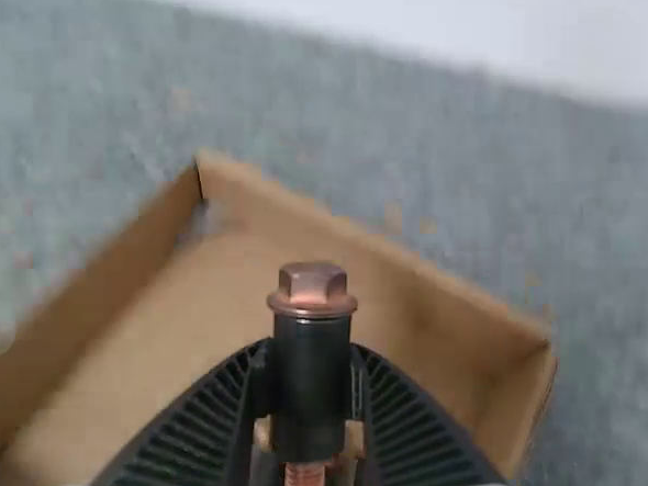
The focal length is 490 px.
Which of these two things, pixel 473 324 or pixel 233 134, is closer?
pixel 473 324

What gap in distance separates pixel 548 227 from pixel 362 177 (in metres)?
0.096

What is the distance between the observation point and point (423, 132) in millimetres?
274

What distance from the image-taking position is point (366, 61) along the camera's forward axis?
0.302m

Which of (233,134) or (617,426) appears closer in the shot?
(617,426)

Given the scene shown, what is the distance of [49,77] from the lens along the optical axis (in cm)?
28.4

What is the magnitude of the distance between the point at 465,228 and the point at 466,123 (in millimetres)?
72

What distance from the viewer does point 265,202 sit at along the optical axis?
0.214 m

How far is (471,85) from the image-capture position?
29.6cm

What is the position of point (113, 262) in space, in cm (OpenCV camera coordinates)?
(-8.2, 0.8, 19.8)

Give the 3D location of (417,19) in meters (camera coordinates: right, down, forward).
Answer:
(0.054, -0.129, 0.287)

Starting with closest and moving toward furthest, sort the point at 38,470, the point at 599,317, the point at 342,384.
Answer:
the point at 342,384, the point at 38,470, the point at 599,317

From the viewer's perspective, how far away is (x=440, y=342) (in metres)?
0.211

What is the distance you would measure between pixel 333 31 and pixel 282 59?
3.9 centimetres

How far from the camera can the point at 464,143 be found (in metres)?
0.271

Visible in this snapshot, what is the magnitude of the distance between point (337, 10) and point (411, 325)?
0.196m

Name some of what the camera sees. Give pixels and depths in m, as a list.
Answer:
- black cylindrical sleeve (308,381): 0.115 m
- copper-coloured hex-head bolt (311,287): 0.117 m

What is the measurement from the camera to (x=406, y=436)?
89mm
